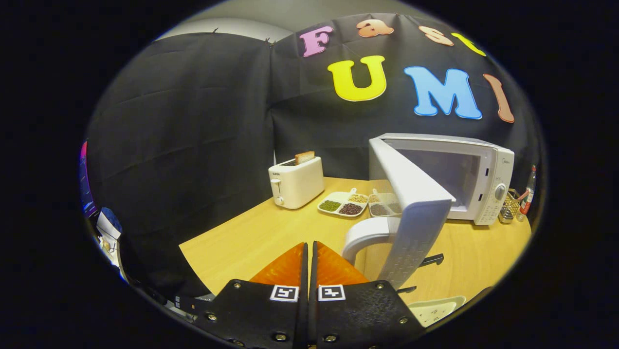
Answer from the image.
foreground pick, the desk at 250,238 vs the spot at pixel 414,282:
The spot at pixel 414,282
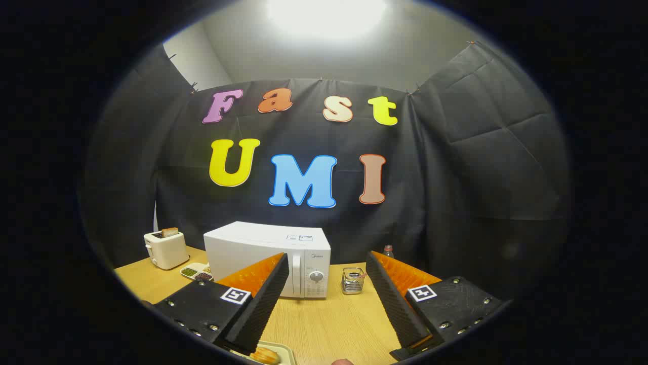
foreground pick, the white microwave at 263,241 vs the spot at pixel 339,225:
The white microwave at 263,241
